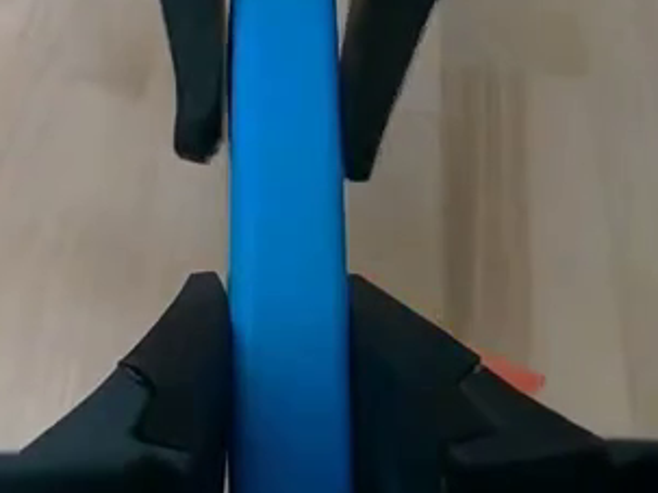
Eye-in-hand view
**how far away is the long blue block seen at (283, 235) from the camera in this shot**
8.9 cm.

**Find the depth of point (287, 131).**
9.2 cm.

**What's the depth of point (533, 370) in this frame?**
19.6 cm.

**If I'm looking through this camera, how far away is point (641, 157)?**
23.1 cm.

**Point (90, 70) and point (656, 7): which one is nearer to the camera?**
Point (90, 70).

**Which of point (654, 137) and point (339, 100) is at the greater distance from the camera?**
Point (654, 137).

